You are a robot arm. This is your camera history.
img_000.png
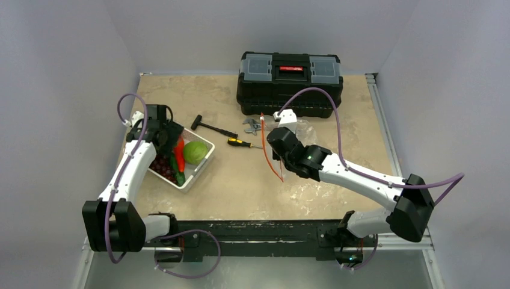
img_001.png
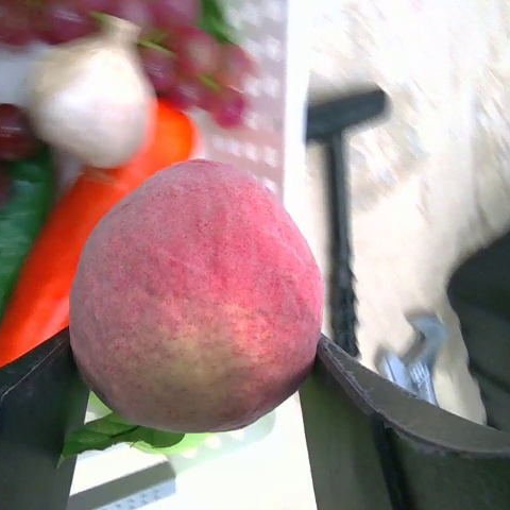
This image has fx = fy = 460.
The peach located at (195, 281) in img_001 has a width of 63 millimeters.
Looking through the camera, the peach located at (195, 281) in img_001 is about 100 millimeters away.
